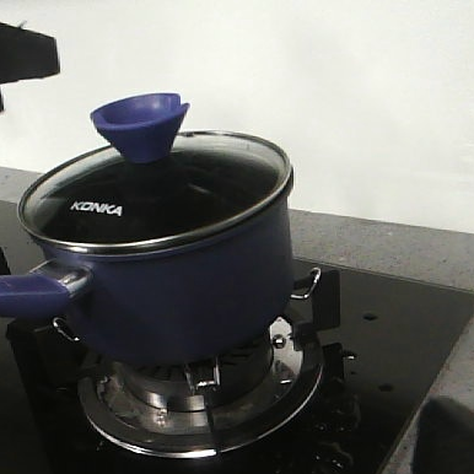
Figure out the distance from the fingertips to the pot at (167, 251). Tell me briefly.
19.5cm from the fingertips.

